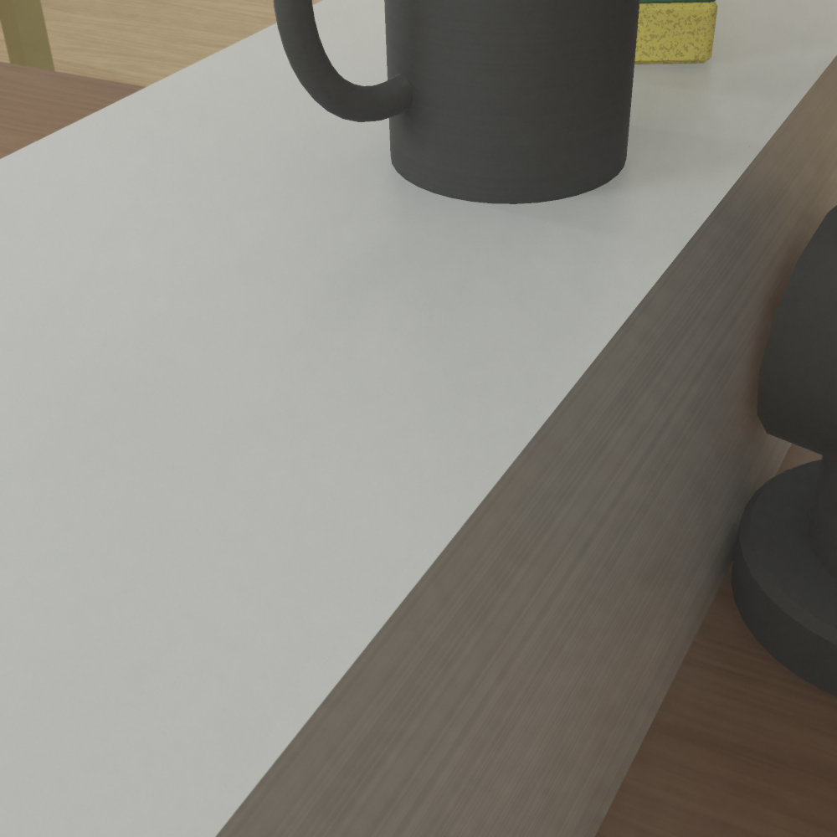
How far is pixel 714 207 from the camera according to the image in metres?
0.331

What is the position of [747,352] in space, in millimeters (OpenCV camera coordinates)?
(122, -24, 436)

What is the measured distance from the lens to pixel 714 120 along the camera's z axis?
0.383 metres

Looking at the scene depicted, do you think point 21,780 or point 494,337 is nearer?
point 21,780

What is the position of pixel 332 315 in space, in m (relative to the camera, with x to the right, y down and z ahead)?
(-0.021, -0.025, 0.288)

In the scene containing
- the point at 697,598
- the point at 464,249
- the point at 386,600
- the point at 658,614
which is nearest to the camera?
the point at 386,600

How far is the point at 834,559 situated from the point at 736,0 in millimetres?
234

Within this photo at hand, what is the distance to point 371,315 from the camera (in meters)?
0.287

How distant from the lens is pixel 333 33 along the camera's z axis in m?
0.464

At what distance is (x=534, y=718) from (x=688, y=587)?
17.0 cm

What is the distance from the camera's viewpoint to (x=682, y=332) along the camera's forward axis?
337 mm

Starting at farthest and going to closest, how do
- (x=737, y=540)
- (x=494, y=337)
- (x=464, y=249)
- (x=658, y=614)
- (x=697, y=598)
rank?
1. (x=737, y=540)
2. (x=697, y=598)
3. (x=658, y=614)
4. (x=464, y=249)
5. (x=494, y=337)

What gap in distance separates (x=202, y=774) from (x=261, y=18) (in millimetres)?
3812

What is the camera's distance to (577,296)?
293mm

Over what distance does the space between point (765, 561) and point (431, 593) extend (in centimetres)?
31.4

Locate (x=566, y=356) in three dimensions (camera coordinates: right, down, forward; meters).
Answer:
(0.034, -0.014, 0.270)

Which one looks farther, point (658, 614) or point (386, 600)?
point (658, 614)

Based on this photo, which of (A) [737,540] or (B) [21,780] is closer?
(B) [21,780]

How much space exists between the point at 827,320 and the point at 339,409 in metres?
0.239

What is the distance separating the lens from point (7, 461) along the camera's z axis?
0.797 ft

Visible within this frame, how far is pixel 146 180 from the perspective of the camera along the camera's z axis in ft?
1.165

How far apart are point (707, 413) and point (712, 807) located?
152 millimetres

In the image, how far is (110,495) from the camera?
0.233 m
